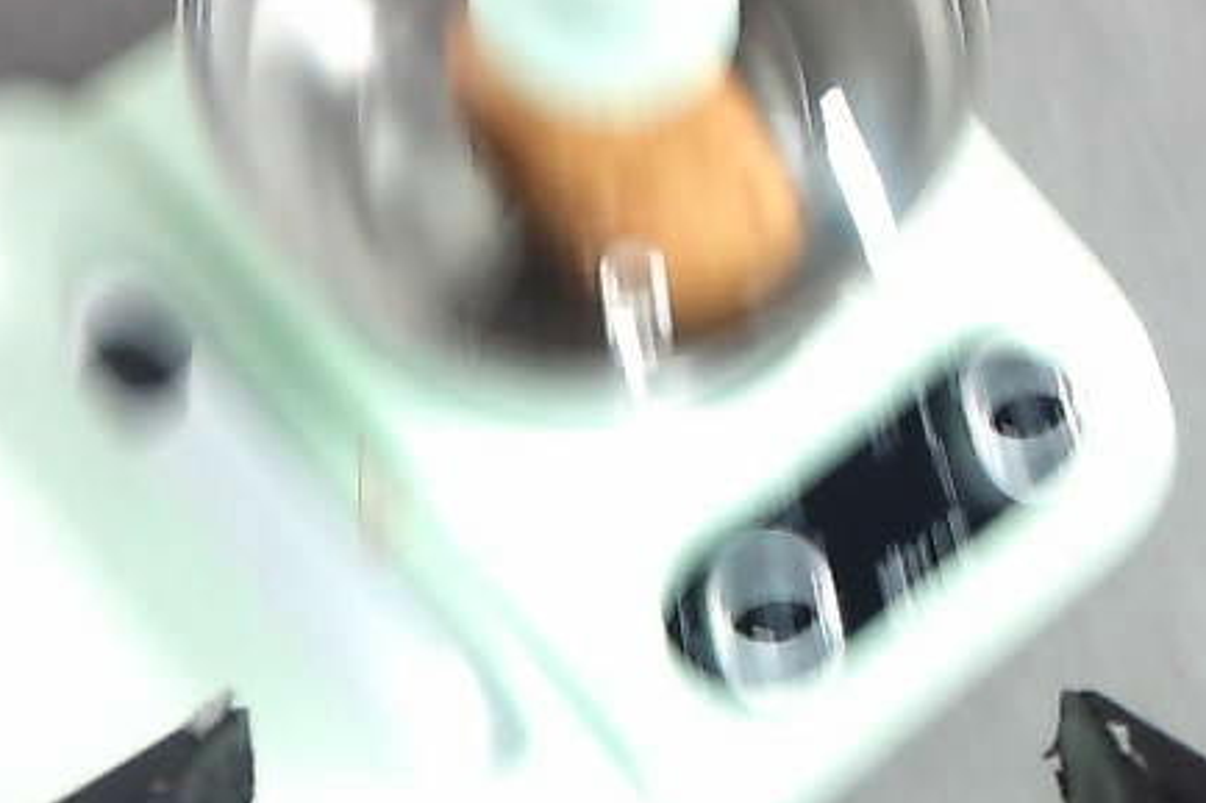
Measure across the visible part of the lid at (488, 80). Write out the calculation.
True size ≈ 15.0 cm
Endpoints: (198, 80), (971, 80)
Apparent size = 971 - 198 = 773 px
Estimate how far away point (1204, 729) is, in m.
0.386
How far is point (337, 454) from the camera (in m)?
0.316
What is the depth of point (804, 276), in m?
0.256
